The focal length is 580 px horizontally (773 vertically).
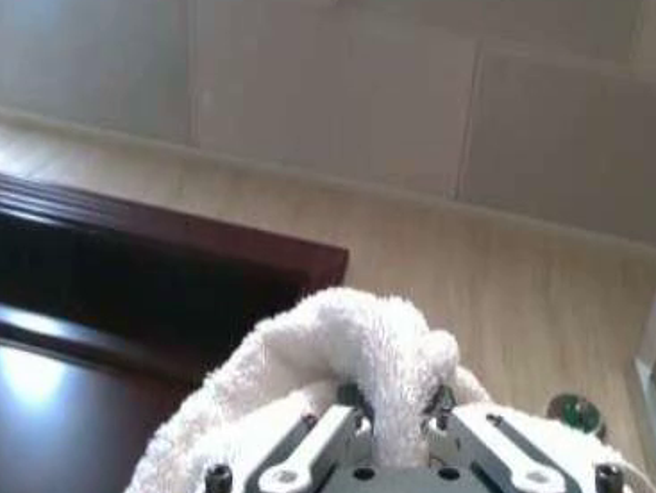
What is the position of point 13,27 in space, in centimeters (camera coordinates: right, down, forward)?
(-72.4, -38.0, 136.7)

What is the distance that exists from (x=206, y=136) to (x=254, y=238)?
0.313 meters

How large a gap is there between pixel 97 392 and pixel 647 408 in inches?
35.37

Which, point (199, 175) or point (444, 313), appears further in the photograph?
point (199, 175)

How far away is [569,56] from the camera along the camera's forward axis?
108.9 cm

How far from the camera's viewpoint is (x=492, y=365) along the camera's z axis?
95.8 centimetres

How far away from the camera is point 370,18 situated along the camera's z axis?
1.157 meters

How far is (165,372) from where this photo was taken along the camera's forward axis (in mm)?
1073

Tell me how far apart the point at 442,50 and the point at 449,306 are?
387 mm

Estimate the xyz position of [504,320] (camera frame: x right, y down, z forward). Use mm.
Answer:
(319, 99, 1038)

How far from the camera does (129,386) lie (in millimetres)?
1051

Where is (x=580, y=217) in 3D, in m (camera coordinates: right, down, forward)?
(0.534, -0.047, 1.203)

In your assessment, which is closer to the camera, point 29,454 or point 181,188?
point 29,454

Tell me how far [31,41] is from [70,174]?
27.1cm

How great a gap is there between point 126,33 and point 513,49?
2.741 feet

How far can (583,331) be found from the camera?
1030 millimetres

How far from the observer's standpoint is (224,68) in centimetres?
127.7

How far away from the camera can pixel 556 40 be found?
3.559 ft

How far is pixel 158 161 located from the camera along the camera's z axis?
1.350 metres

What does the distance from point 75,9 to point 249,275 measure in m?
0.635

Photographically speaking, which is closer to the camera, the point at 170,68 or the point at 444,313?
the point at 444,313
